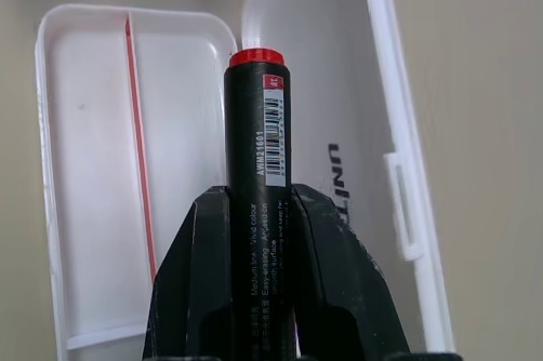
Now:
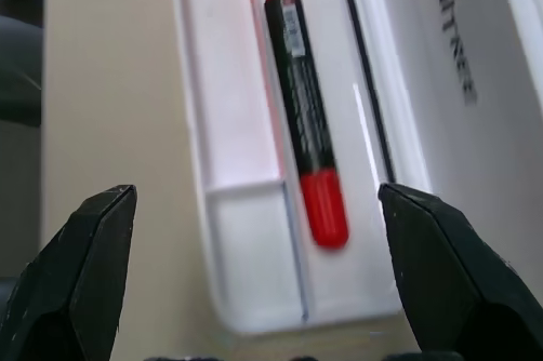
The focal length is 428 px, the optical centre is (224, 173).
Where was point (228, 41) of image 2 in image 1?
[103, 148]
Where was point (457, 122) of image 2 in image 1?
hidden
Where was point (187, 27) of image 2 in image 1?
[53, 124]
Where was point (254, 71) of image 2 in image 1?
[131, 189]
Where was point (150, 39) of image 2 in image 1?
[2, 132]
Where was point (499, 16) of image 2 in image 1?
[396, 251]
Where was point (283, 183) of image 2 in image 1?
hidden
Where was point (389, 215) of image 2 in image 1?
on the gripper
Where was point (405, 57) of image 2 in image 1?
hidden
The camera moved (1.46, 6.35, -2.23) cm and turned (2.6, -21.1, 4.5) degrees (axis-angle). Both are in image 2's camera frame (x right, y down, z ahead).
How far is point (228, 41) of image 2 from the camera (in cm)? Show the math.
In image 1: (103, 148)
Lens distortion: small
Corrected for the turn = (103, 148) rotated by (-2.6, 21.1, -4.5) degrees = (263, 171)
Parallax in y = 171 - 41 = 130 px
Pixels from centre = 171 - 173 = -2 px
Depth = (focal length × move down - pixels from centre × move ahead) / parallax = (428 × 6.35 - (-2) × (-2.23)) / 130 = (2717.8 - 4.46) / 130 = 2713.34 / 130 = 20.9 cm
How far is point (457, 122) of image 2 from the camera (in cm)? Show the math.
In image 1: hidden, so can't triangulate
Depth ≈ 14.2 cm
